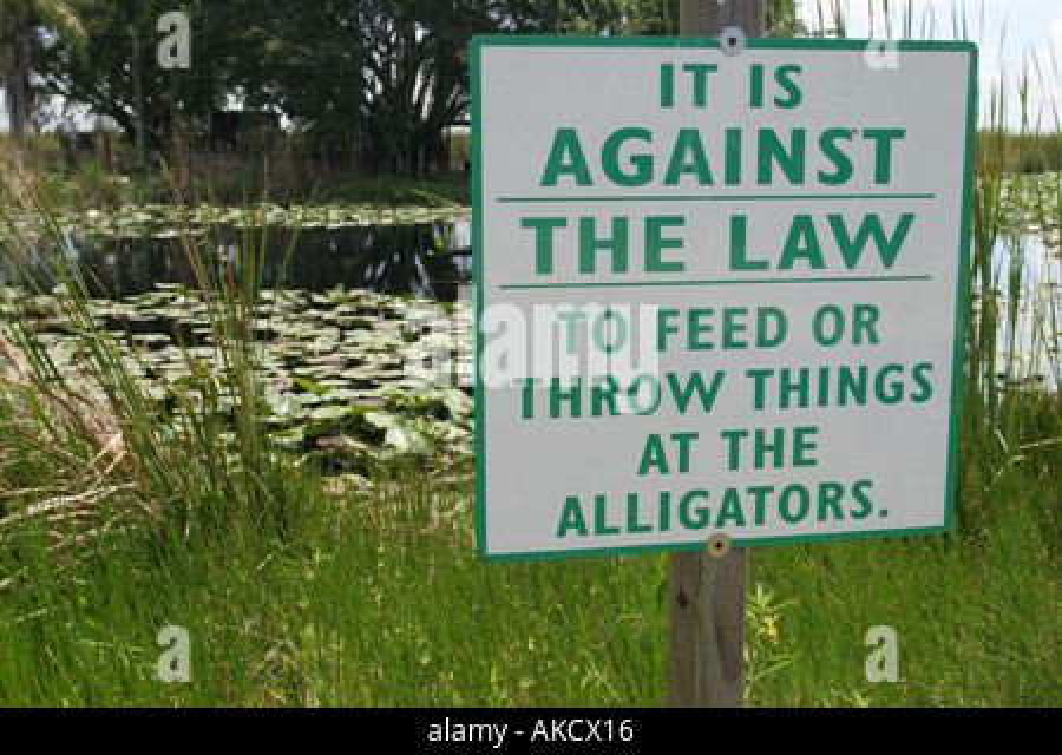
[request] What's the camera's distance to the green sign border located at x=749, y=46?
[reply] 69.7 in
